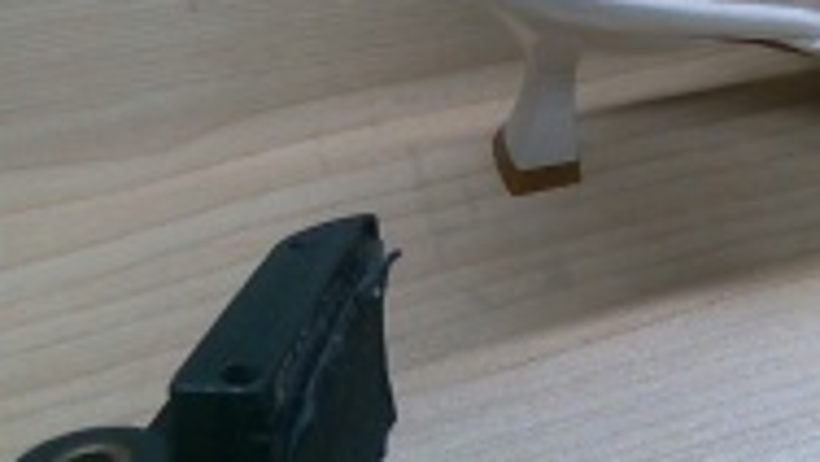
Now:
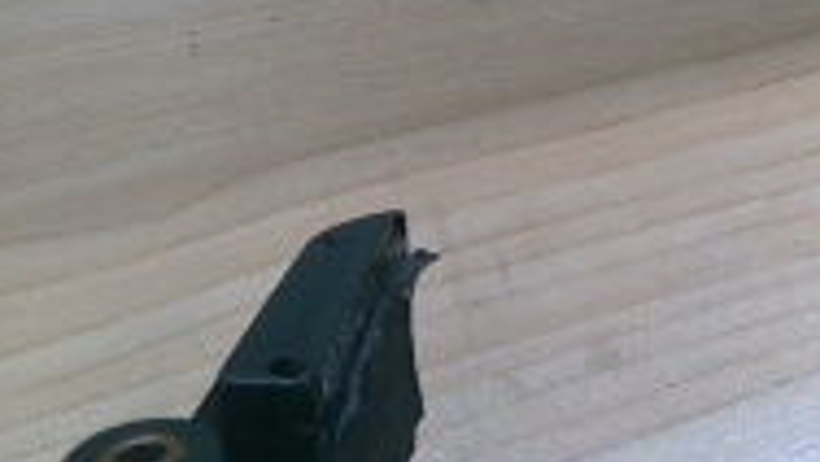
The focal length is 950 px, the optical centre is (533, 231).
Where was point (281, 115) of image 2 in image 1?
[274, 66]
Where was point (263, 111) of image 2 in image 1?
[258, 62]
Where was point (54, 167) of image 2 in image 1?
[64, 104]
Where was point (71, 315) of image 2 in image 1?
[83, 231]
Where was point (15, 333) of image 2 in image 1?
[31, 245]
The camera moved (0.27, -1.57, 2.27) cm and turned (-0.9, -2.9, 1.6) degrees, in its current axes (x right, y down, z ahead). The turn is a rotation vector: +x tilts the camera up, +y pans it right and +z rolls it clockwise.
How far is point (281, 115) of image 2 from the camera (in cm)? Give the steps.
Match in image 1: (274, 66)
Lens distortion: small
Without the rotation = (274, 66) rotated by (0.9, 2.9, -1.6) degrees = (320, 59)
Disparity in y = 59 - 115 = -56 px
Pixels from centre = 59 - 231 = -172 px
Depth = (focal length * move down - pixels from centre * move ahead) / disparity = (950 * (-1.57) - (-172) * 2.27) / (-56) = (-1491.5 - (-390.44)) / (-56) = -1101.06 / (-56) = 19.7 cm
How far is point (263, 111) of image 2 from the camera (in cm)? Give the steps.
Match in image 1: (258, 62)
Lens distortion: small
Without the rotation = (258, 62) rotated by (0.9, 2.9, -1.6) degrees = (304, 56)
Disparity in y = 56 - 111 = -55 px
Pixels from centre = 56 - 231 = -175 px
Depth = (focal length * move down - pixels from centre * move ahead) / disparity = (950 * (-1.57) - (-175) * 2.27) / (-55) = (-1491.5 - (-397.25)) / (-55) = -1094.25 / (-55) = 19.9 cm
